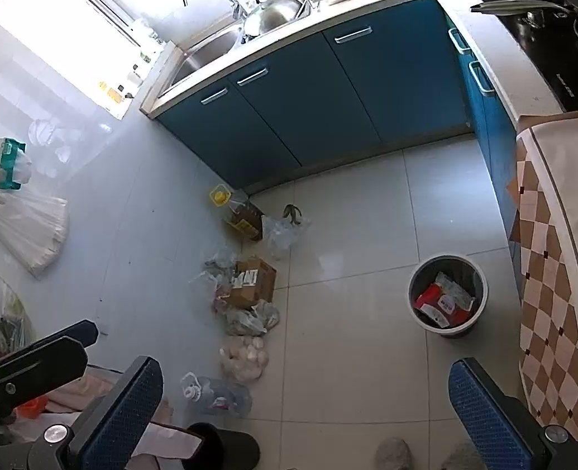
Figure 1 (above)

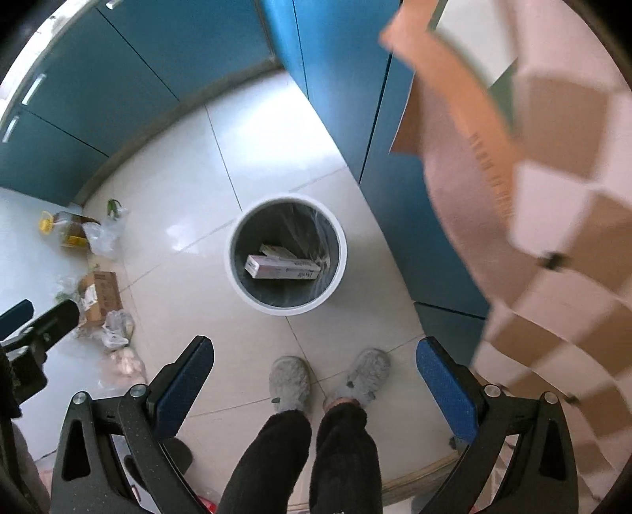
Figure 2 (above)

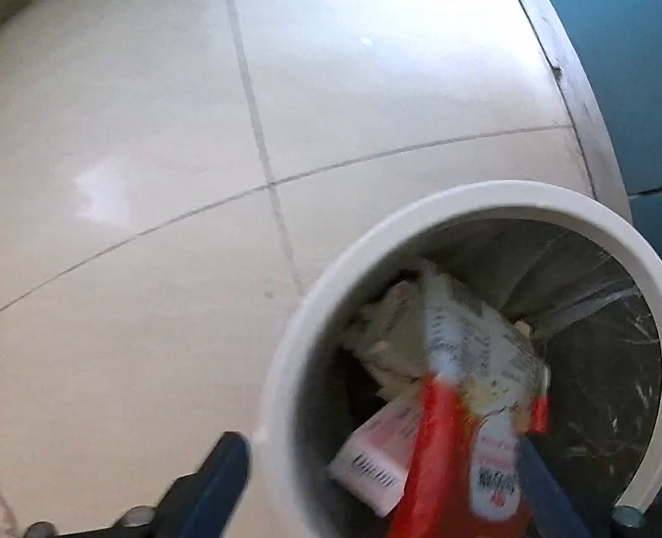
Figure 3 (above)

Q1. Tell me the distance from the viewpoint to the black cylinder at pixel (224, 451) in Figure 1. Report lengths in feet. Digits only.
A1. 3.3

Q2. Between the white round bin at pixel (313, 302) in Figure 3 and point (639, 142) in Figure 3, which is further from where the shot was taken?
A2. point (639, 142) in Figure 3

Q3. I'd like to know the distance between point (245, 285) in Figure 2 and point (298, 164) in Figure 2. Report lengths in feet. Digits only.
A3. 1.4

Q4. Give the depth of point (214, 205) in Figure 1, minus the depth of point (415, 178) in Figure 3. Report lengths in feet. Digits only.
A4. 4.1

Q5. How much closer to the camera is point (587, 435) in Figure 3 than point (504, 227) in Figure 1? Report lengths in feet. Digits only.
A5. 2.7

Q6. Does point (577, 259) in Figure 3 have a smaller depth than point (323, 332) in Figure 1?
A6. yes

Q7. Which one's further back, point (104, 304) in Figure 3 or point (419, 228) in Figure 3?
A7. point (104, 304) in Figure 3

